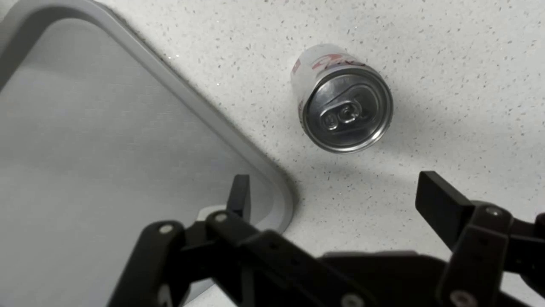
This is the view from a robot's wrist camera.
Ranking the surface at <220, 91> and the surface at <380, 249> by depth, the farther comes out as the surface at <380, 249>.
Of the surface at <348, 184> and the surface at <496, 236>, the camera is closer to the surface at <496, 236>.
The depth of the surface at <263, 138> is 31.2 cm.
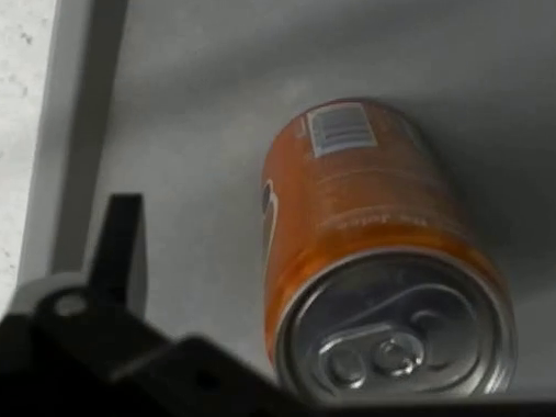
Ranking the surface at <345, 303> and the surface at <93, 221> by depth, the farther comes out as the surface at <93, 221>.
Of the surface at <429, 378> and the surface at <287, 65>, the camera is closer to the surface at <429, 378>.
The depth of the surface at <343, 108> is 26.6 cm.
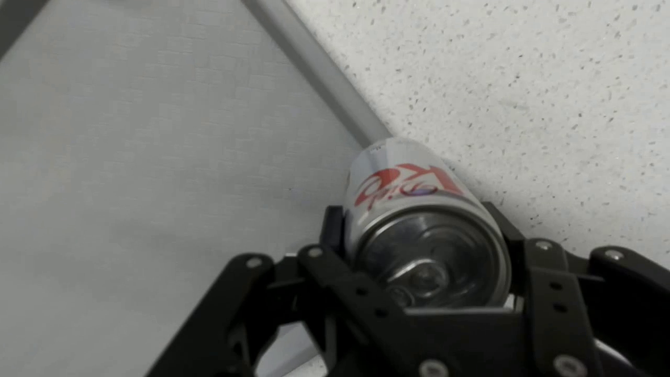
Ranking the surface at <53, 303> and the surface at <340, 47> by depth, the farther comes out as the surface at <53, 303>.
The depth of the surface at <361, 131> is 24.6 cm.
